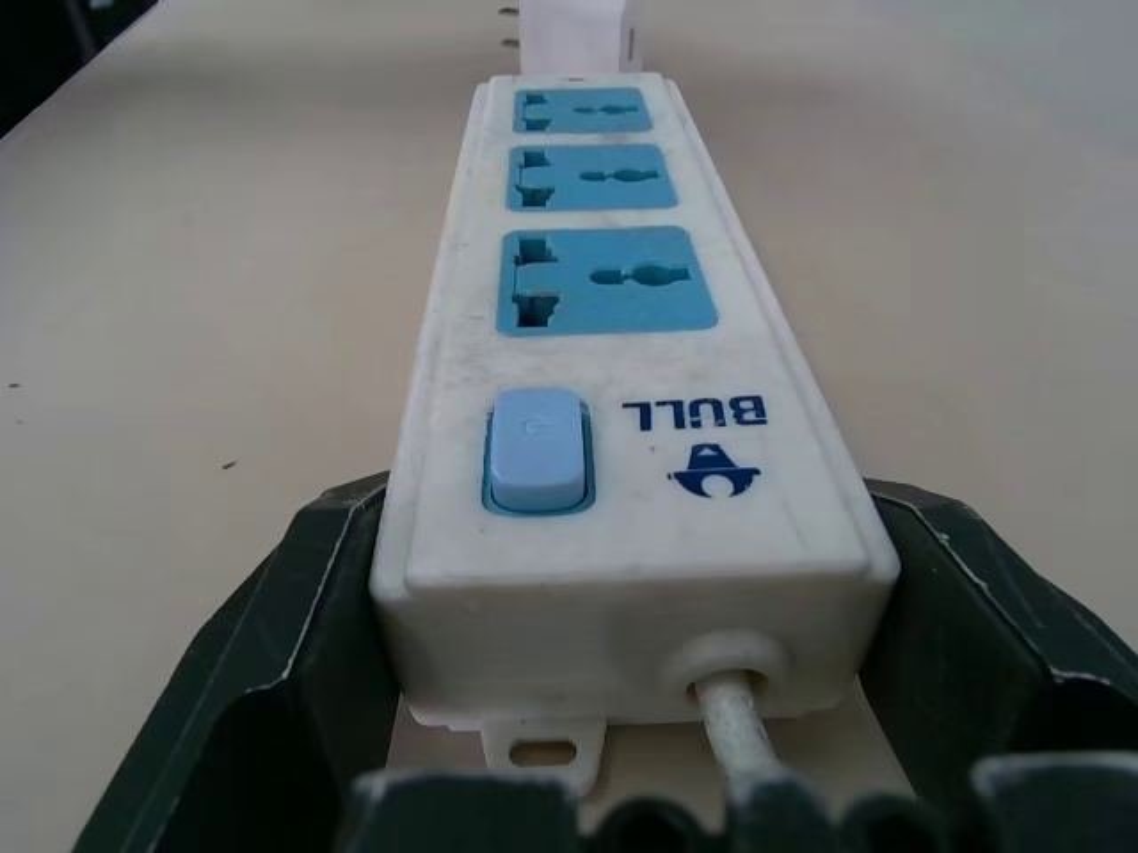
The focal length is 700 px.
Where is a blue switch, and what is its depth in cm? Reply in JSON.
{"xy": [536, 454], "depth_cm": 7.7}
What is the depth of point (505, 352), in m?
0.097
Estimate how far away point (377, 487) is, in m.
0.084
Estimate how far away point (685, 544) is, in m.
0.071
